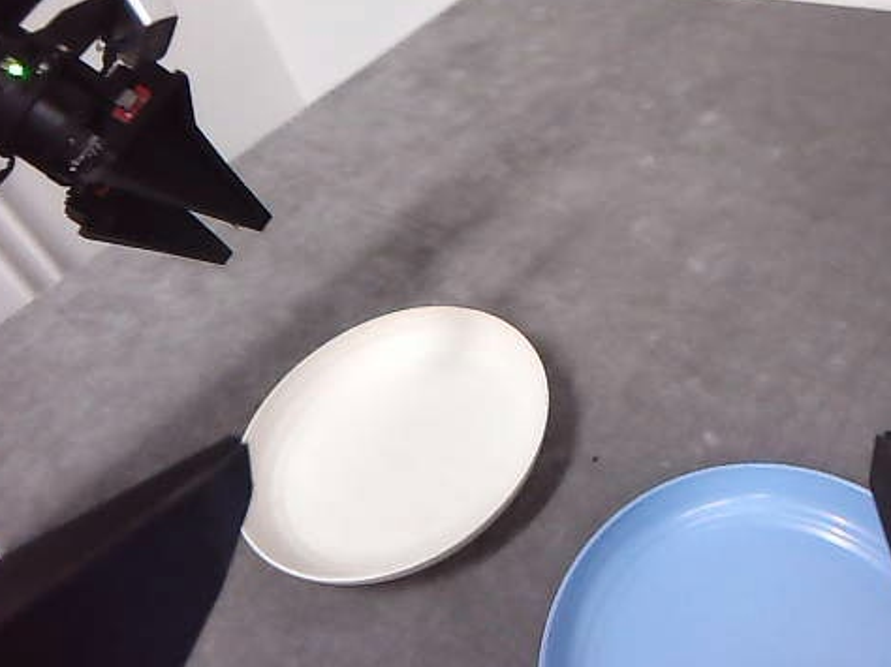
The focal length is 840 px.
Query: Given that the blue plate at (739, 589) won't move, must the white plate at (401, 434) go left or right to reach it?
Result: Right
Query: Is the white plate at (401, 434) under 31 cm across? (yes/no)
Result: Yes
Query: Taking the white plate at (401, 434) as the starting point, is the blue plate at (739, 589) up or down in the frame?
Result: Down
